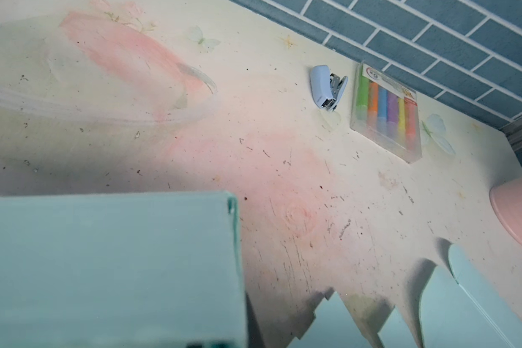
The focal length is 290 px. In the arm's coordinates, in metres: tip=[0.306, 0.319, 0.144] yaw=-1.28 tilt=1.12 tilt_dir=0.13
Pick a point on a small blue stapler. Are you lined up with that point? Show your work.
Small blue stapler: at (326, 83)
Spot straight below the gripper: (219, 306)
Offset right in the image ≈ 0.188 m
Offset up in the image ≈ 0.267 m
Image right, in the arm's axes = (cos(yaw), sin(yaw)) = (cos(-1.28), sin(-1.28)) = (0.287, -0.958)
Image up, in the arm's axes = (-sin(yaw), cos(yaw)) = (0.958, 0.287)
Move = offset right × image right + offset up × image up = 0.188 × (0.287, -0.958) + 0.267 × (0.958, 0.287) = (0.310, -0.103) m
New position = tip + move = (0.306, 0.319) + (0.310, -0.103) = (0.616, 0.216) m
Distance to move = √(0.310² + (-0.103)²) = 0.327 m
Lined up (within 0.02 m)? 0.327 ≥ 0.02, so no
